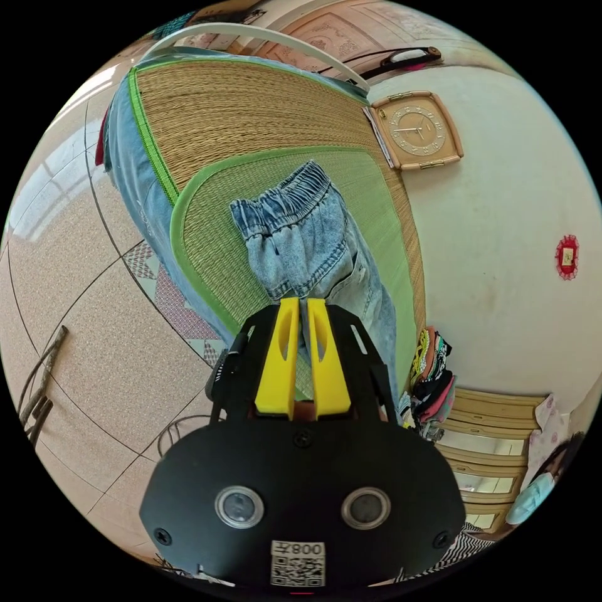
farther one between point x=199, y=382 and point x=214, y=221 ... Point x=199, y=382
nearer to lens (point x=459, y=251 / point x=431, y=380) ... Point x=459, y=251
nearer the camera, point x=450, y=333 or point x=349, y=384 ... Point x=349, y=384
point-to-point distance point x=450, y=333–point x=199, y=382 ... 159.3 cm
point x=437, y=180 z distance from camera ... 55.9 cm
